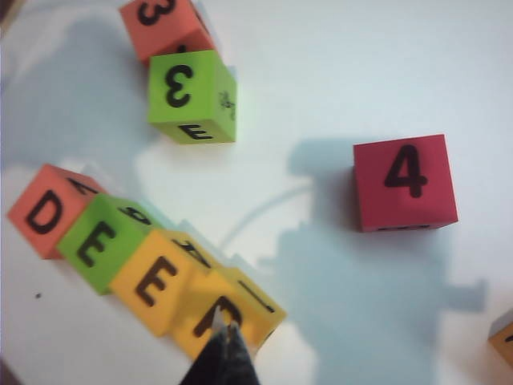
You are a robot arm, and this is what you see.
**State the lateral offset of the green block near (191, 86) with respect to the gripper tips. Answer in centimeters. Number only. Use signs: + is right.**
-4.3

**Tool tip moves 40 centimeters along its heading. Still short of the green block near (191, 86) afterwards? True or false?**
false

